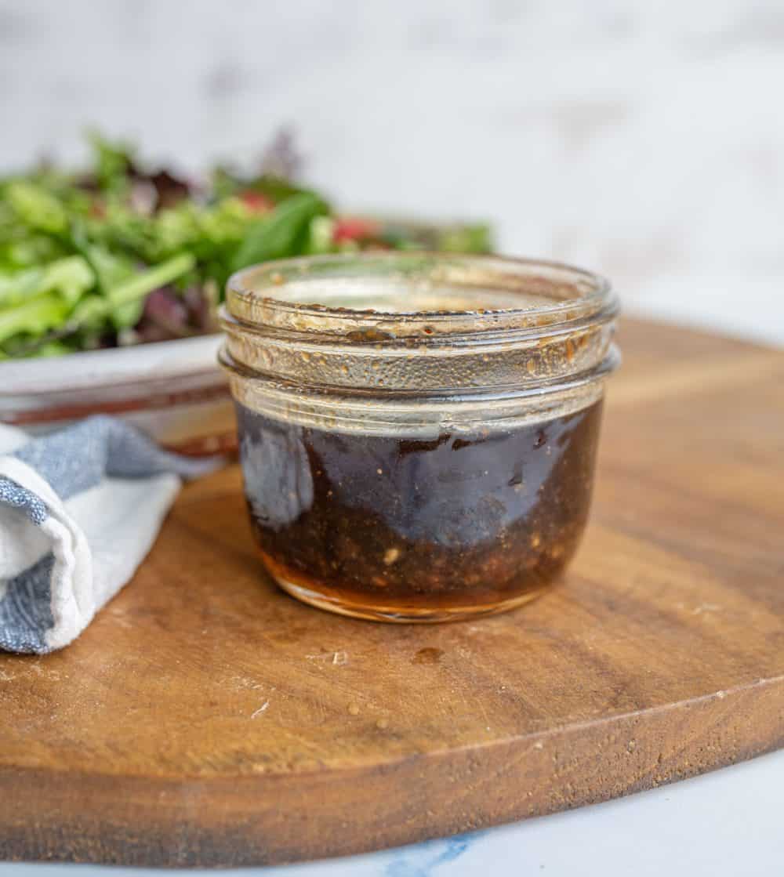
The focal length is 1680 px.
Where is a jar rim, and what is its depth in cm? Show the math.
Location: (431, 271)
Endpoints: (226, 292), (613, 292)
Size in pixels = 613 - 226 = 387 px
Physical size ≈ 8.8 cm
Depth = focal length × physical size / size in pixels = 1680 × 8.8 / 387 = 38.2 cm
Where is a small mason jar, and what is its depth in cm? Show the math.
Location: (417, 427)
Endpoints: (242, 448), (600, 399)
Size in pixels = √((600 - 242)² + (448 - 399)²) = 361 px
Physical size ≈ 7.5 cm
Depth = focal length × physical size / size in pixels = 1680 × 7.5 / 361 = 34.9 cm
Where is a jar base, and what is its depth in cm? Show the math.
Location: (401, 610)
Endpoints: (277, 584), (546, 589)
Size in pixels = √((546 - 277)² + (589 - 584)²) = 269 px
Physical size ≈ 5.7 cm
Depth = focal length × physical size / size in pixels = 1680 × 5.7 / 269 = 35.6 cm
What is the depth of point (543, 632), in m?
0.354
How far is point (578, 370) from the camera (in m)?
0.353
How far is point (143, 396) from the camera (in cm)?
42.6
